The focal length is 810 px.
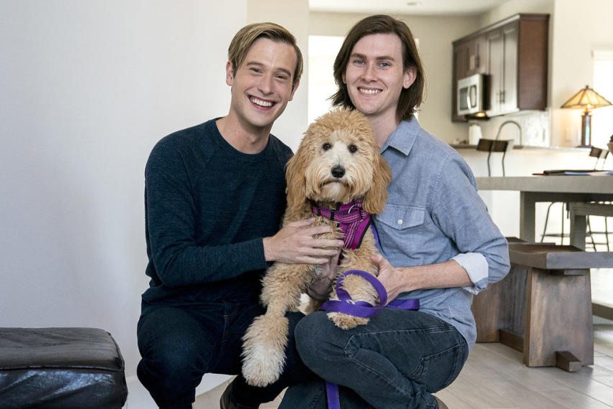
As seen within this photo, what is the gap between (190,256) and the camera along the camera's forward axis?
6.21 feet

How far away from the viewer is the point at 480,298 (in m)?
3.81

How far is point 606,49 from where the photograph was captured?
8.62m

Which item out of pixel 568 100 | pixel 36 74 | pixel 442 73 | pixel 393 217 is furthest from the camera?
pixel 442 73

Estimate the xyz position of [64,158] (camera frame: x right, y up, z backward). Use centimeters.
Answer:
(-72, 14, -243)

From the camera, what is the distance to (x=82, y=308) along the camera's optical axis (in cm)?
250

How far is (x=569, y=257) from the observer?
321cm

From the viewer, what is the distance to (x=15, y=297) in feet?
7.74

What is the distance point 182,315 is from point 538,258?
176 centimetres

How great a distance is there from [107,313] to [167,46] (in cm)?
90

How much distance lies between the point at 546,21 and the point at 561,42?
0.31 meters

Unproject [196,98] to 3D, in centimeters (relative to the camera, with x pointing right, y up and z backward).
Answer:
(-39, 37, -285)

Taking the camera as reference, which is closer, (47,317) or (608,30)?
(47,317)

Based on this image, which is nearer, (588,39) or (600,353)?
(600,353)

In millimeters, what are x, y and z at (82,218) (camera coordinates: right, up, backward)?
(-684, -43, -2480)

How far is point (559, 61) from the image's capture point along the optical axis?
8.60 metres

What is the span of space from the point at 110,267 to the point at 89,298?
4.6 inches

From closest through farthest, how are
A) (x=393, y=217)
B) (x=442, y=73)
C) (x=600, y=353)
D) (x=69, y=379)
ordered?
(x=69, y=379), (x=393, y=217), (x=600, y=353), (x=442, y=73)

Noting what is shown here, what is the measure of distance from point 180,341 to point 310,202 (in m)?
0.45

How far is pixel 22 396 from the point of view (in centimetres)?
162

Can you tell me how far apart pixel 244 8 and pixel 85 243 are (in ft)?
3.95

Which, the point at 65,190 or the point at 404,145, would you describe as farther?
the point at 65,190

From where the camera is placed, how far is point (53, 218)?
2.41 metres
